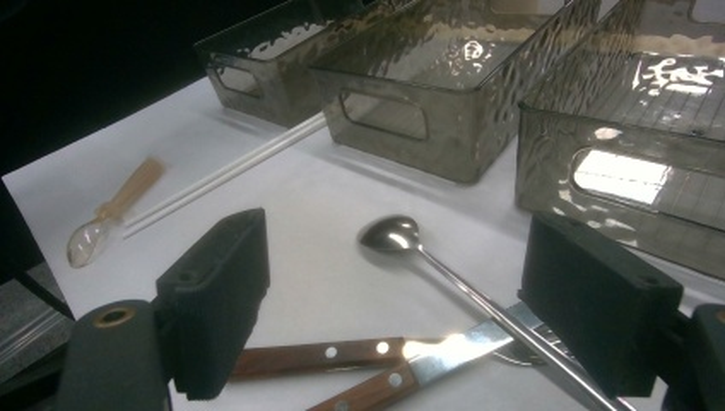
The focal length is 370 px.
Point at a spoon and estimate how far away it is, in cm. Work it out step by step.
Pixel: (86, 242)
Endpoints: (69, 260), (161, 167)
Apparent span = √((161 - 69)² + (260 - 167)²) = 131 px
Physical span ≈ 11.6 cm
Depth = focal length · physical span / apparent span = 370 · 11.6 / 131 = 32.8 cm
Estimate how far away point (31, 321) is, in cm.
112.2
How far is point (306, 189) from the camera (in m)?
0.312
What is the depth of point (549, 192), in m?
0.221
